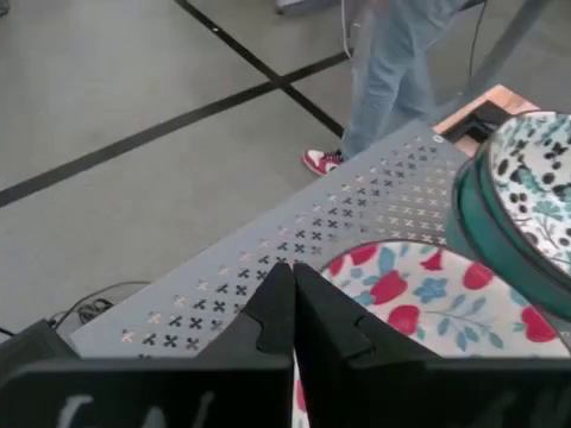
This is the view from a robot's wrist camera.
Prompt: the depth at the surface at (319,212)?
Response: About 0.9 ft.

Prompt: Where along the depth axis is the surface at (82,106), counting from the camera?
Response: About 5.3 ft.

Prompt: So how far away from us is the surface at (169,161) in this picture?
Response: About 5.1 ft.

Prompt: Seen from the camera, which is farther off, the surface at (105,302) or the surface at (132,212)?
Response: The surface at (132,212).

